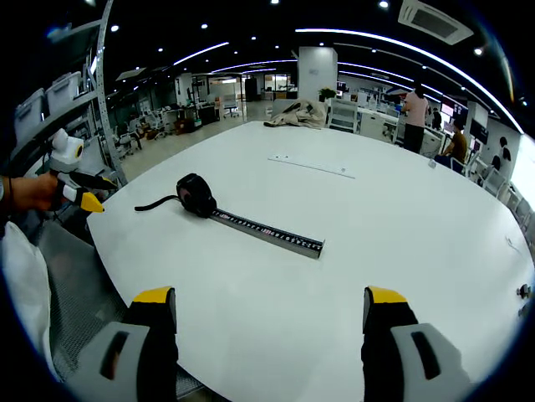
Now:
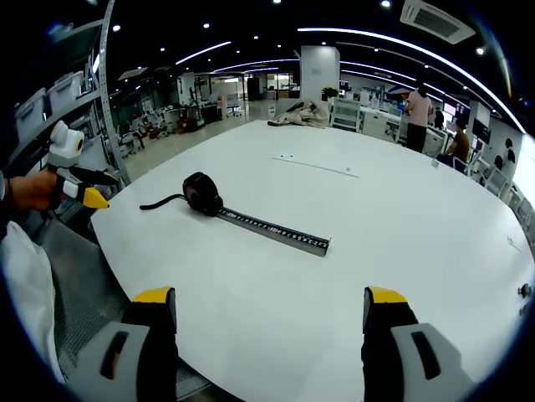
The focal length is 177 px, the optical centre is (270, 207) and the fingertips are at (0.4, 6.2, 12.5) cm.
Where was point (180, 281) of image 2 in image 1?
[177, 281]
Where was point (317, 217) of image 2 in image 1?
[311, 218]
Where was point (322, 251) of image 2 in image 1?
[316, 254]
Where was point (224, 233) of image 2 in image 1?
[218, 234]
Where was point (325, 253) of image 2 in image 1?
[319, 255]
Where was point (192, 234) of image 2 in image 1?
[186, 235]
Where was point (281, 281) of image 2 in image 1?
[274, 284]
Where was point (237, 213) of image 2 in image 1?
[231, 215]
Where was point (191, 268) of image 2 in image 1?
[185, 269]
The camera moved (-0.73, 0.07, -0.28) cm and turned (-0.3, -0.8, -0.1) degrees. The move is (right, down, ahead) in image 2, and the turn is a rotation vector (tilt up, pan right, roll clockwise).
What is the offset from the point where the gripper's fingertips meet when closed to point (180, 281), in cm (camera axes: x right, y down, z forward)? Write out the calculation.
Same point in image 1: (177, 281)
Lens distortion: too large to triangulate
Estimated depth ≈ 24.8 cm
Right of the camera ≈ -15.0 cm
Down from the camera ≈ 12.4 cm
From the fingertips = (right, down, depth) − fingertips = (-15.0, 12.4, 24.8) − (0.4, 6.2, 12.5) = (-15.4, 6.2, 12.3) cm
Would closing now pinch that exact spot? no
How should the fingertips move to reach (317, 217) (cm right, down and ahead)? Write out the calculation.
Same point in image 1: (311, 218)
Lens distortion: small
Without the rotation = (311, 218) rotated by (0.3, 0.8, 0.1) degrees = (314, 217)
Shift in x = 314 − 317 = -3 px, too small to triangulate
Estimated depth ≈ 36.4 cm
Right of the camera ≈ 9.9 cm
Down from the camera ≈ 2.2 cm
From the fingertips = (right, down, depth) − fingertips = (9.9, 2.2, 36.4) − (0.4, 6.2, 12.5) = (9.5, -4.0, 23.9) cm
Would closing now pinch that exact spot? no
